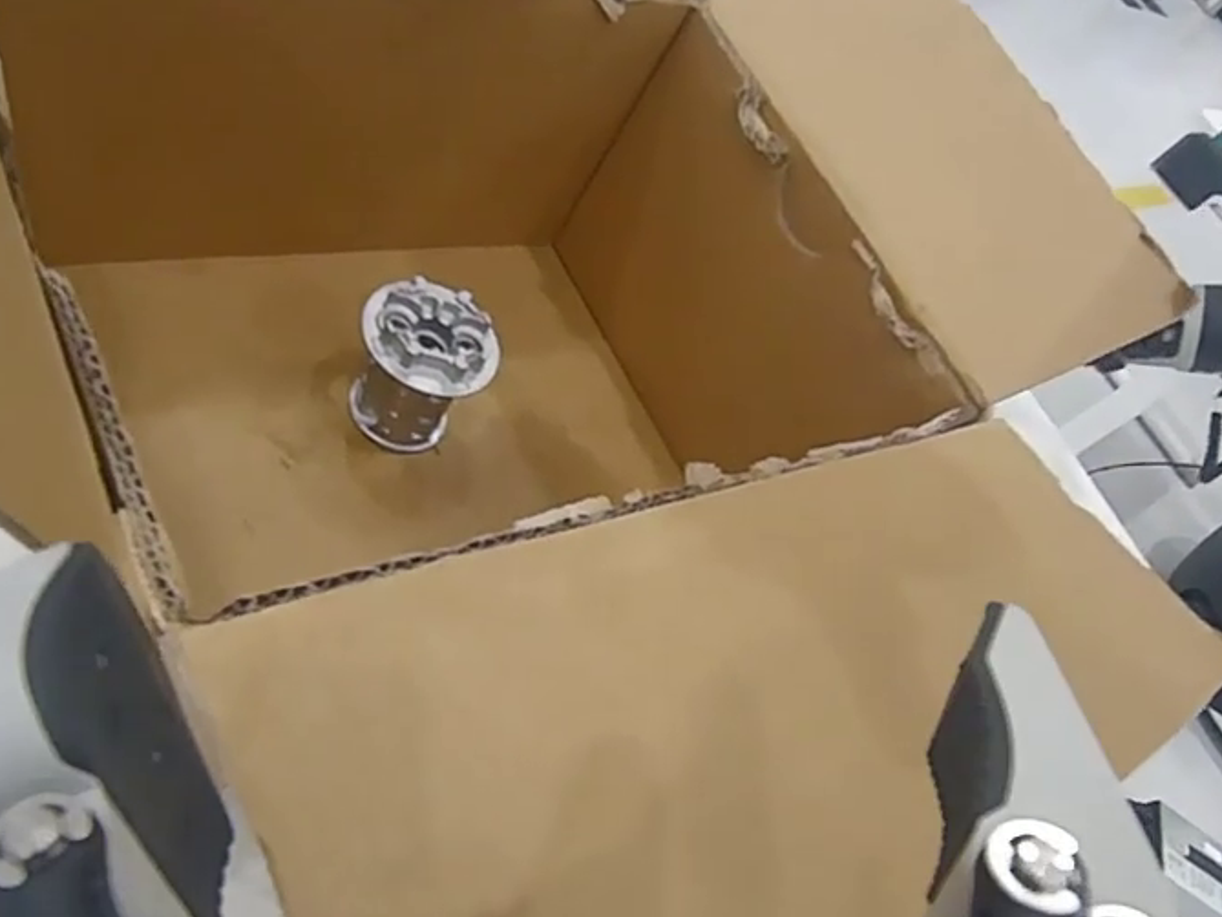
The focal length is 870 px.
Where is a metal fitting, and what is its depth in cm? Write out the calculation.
Location: (430, 346)
Edges: (413, 451), (439, 283)
Apparent size = sqrt((439 - 413)^2 + (451 - 283)^2) = 170 px
Physical size ≈ 7.2 cm
Depth = focal length * physical size / apparent size = 870 * 7.2 / 170 = 36.8 cm
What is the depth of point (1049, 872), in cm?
7.9
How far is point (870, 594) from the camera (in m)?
0.237
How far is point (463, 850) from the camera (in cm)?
15.3
